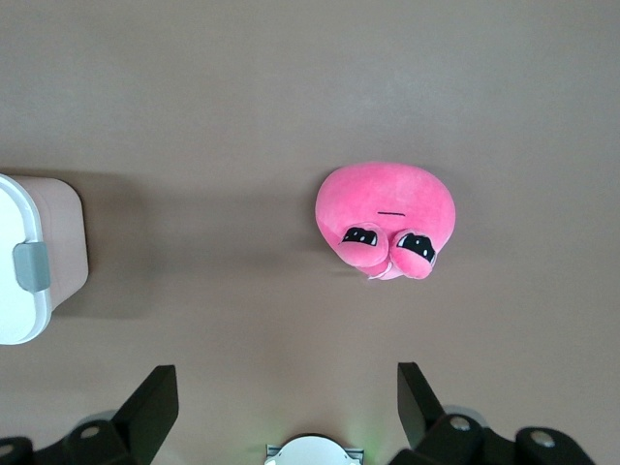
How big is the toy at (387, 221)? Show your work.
True span ≈ 18.6 cm
Edge pixels: (316, 221), (454, 221)
Apparent span = 454 - 316 = 138 px
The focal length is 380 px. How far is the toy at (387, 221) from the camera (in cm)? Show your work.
Depth = focal length · true span / apparent span = 380 · 18.6 / 138 = 51.2 cm
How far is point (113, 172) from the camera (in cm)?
60.3
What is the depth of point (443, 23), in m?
0.530
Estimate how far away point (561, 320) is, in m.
0.635
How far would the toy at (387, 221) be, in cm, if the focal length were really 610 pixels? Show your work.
Depth = focal length · true span / apparent span = 610 · 18.6 / 138 = 82.2 cm
